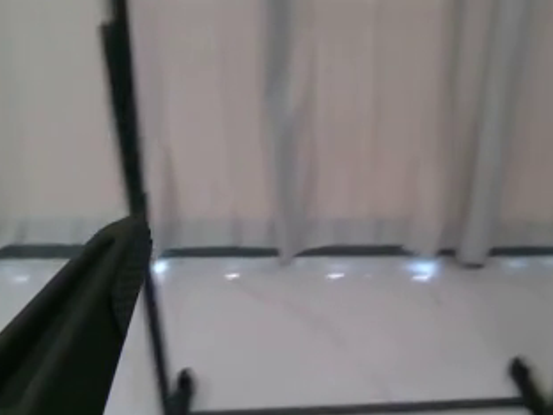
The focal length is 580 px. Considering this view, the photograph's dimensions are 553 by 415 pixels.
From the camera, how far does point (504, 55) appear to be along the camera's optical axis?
1.397 meters

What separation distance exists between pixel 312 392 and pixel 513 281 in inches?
28.94

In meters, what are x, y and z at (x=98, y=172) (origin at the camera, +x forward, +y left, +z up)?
(1.627, 0.481, 0.091)

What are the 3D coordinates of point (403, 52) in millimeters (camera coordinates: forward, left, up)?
(1511, -337, 405)

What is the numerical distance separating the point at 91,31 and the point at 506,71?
3.361 feet

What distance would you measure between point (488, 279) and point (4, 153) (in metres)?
1.377

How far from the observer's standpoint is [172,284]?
1.580 metres

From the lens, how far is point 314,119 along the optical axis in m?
1.594

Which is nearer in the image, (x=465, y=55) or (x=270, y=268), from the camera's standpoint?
(x=465, y=55)

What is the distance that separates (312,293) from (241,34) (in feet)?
2.273

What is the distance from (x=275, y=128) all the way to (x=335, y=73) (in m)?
0.216

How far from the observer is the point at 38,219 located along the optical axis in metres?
1.699

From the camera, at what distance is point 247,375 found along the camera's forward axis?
1.235 m

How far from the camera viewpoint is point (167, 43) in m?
1.507

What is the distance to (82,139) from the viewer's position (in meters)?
1.589

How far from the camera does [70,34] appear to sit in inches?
58.17

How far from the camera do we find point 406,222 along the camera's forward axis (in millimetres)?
1680

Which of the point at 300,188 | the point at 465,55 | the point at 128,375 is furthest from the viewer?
the point at 300,188

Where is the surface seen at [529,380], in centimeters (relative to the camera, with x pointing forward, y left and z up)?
(113.3, -52.8, -36.1)

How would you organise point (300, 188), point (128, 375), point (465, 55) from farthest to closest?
1. point (300, 188)
2. point (465, 55)
3. point (128, 375)

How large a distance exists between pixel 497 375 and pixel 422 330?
21.6cm
